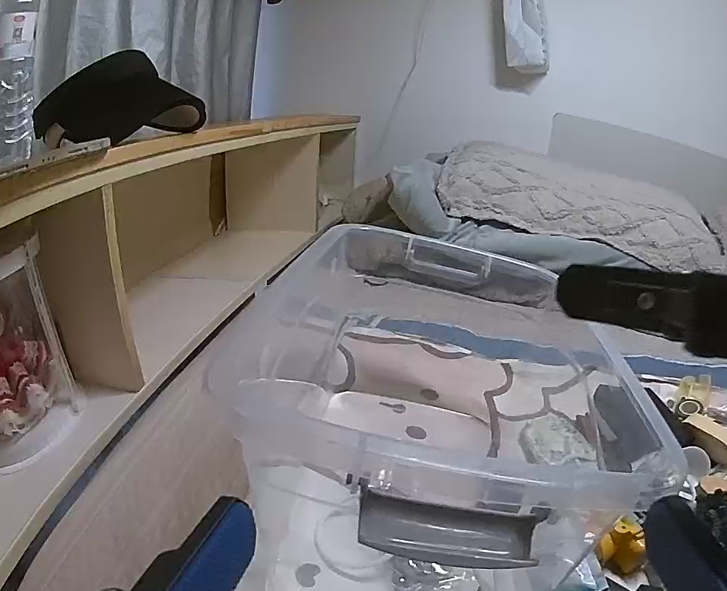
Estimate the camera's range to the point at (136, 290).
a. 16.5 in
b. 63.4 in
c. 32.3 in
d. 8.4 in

c.

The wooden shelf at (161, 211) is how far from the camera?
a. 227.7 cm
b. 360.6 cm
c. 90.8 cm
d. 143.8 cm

c.

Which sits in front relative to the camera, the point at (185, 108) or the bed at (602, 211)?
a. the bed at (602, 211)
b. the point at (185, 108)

b.

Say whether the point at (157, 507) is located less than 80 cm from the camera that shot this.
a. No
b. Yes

b.

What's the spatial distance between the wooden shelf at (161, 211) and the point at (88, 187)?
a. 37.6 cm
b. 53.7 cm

b.

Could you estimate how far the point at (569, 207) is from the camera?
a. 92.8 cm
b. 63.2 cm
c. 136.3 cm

a.

